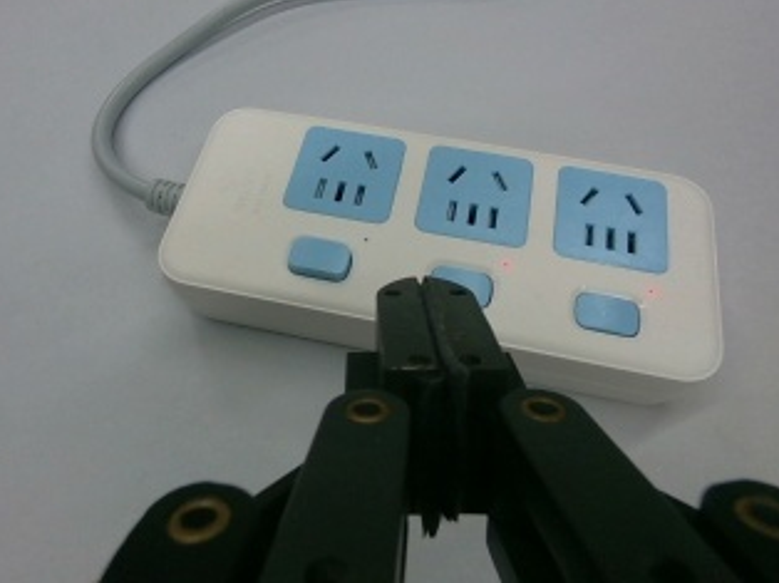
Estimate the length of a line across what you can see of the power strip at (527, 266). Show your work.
Physical size: about 16.4 cm
Edges: (178, 206), (718, 300)
Apparent size = sqrt((718 - 178)^2 + (300 - 206)^2) = 548 px
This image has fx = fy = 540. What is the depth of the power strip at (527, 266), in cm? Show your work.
Depth = focal length * physical size / apparent size = 540 * 16.4 / 548 = 16.2 cm
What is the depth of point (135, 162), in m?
0.21
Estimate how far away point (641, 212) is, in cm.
16.6
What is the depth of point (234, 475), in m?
0.16
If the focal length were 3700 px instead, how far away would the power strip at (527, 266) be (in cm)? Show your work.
Depth = focal length * physical size / apparent size = 3700 * 16.4 / 548 = 110.7 cm
